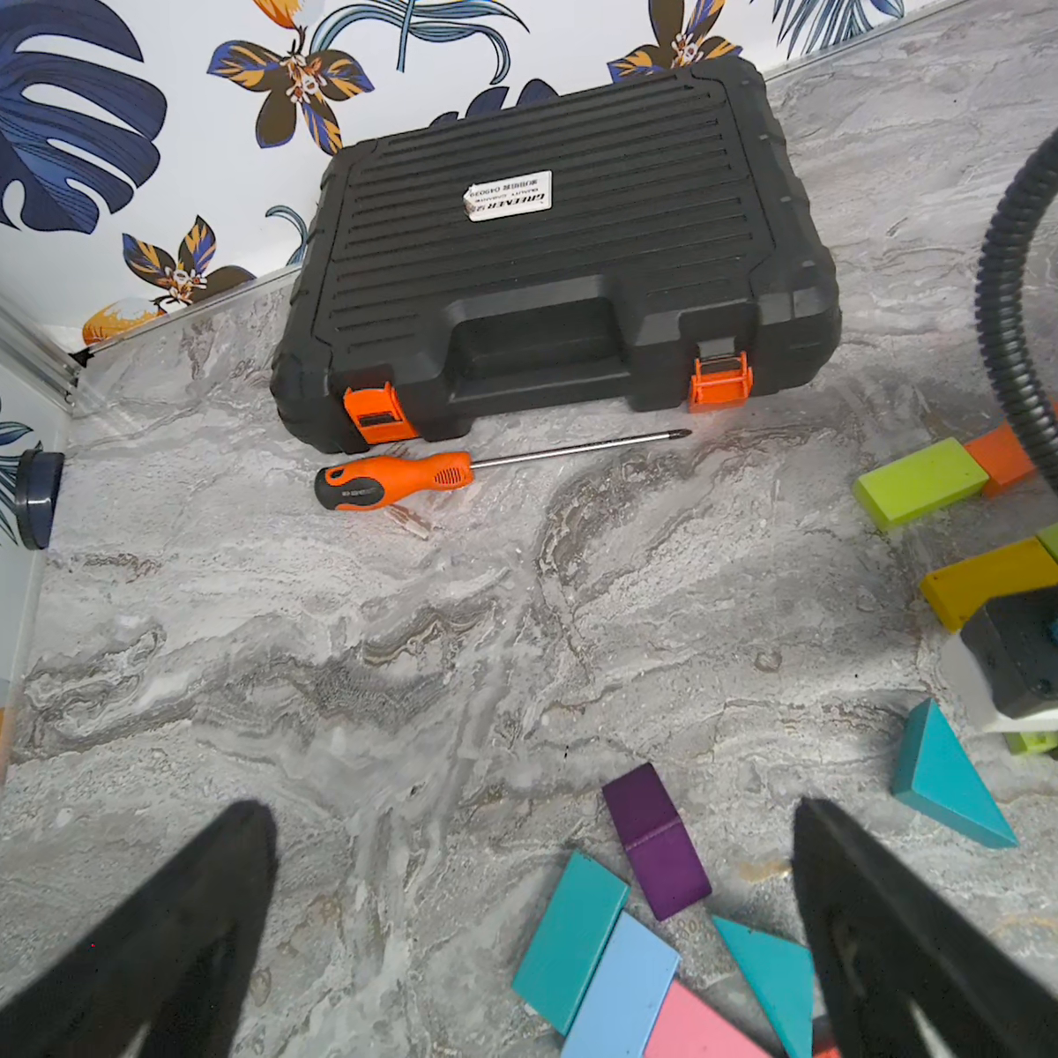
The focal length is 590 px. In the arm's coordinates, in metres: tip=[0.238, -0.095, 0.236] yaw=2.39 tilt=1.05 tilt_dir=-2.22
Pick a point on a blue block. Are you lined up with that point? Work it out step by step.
Blue block: pixel (622, 994)
Spot straight below the gripper: (621, 881)
Gap right in the image ≈ -0.003 m
Gap up in the image ≈ -0.039 m
Image right, in the arm's axes = (cos(yaw), sin(yaw)) = (cos(2.39), sin(2.39)) = (-0.731, 0.683)
Image up, in the arm's axes = (-sin(yaw), cos(yaw)) = (-0.683, -0.731)
Move = gap right × image right + gap up × image up = -0.003 × (-0.731, 0.683) + (-0.039) × (-0.683, -0.731) = (0.029, 0.026) m
Target = tip + move = (0.238, -0.095) + (0.029, 0.026) = (0.267, -0.069) m
Length of the move = √(0.029² + 0.026²) = 0.039 m
Lined up (within 0.02 m)? 0.039 ≥ 0.02, so no
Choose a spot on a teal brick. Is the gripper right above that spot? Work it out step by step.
Teal brick: pixel (569, 942)
Spot straight below the gripper: (621, 881)
Gap right in the image ≈ -0.026 m
Gap up in the image ≈ -0.022 m
Image right, in the arm's axes = (cos(yaw), sin(yaw)) = (cos(2.39), sin(2.39)) = (-0.731, 0.683)
Image up, in the arm's axes = (-sin(yaw), cos(yaw)) = (-0.683, -0.731)
Move = gap right × image right + gap up × image up = -0.026 × (-0.731, 0.683) + (-0.022) × (-0.683, -0.731) = (0.034, -0.002) m
Target = tip + move = (0.238, -0.095) + (0.034, -0.002) = (0.272, -0.097) m
Length of the move = √(0.034² + (-0.002)²) = 0.034 m
Lined up (within 0.02 m)? 0.034 ≥ 0.02, so no
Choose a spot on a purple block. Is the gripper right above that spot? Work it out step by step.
Purple block: pixel (658, 844)
Spot straight below the gripper: (621, 881)
Gap right in the image ≈ 0.017 m
Gap up in the image ≈ 0.014 m
Image right, in the arm's axes = (cos(yaw), sin(yaw)) = (cos(2.39), sin(2.39)) = (-0.731, 0.683)
Image up, in the arm's axes = (-sin(yaw), cos(yaw)) = (-0.683, -0.731)
Move = gap right × image right + gap up × image up = 0.017 × (-0.731, 0.683) + 0.014 × (-0.683, -0.731) = (-0.022, 0.001) m
Target = tip + move = (0.238, -0.095) + (-0.022, 0.001) = (0.216, -0.094) m
Length of the move = √((-0.022)² + 0.001²) = 0.022 m
Lined up (within 0.02 m)? 0.022 ≥ 0.02, so no
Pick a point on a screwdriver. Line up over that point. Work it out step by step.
Screwdriver: pixel (397, 481)
Spot straight below the gripper: (621, 881)
Gap right in the image ≈ -0.133 m
Gap up in the image ≈ 0.220 m
Image right, in the arm's axes = (cos(yaw), sin(yaw)) = (cos(2.39), sin(2.39)) = (-0.731, 0.683)
Image up, in the arm's axes = (-sin(yaw), cos(yaw)) = (-0.683, -0.731)
Move = gap right × image right + gap up × image up = -0.133 × (-0.731, 0.683) + 0.220 × (-0.683, -0.731) = (-0.053, -0.252) m
Target = tip + move = (0.238, -0.095) + (-0.053, -0.252) = (0.185, -0.347) m
Length of the move = √((-0.053)² + (-0.252)²) = 0.258 m
Already lined up (within 0.02 m)? 0.258 ≥ 0.02, so no
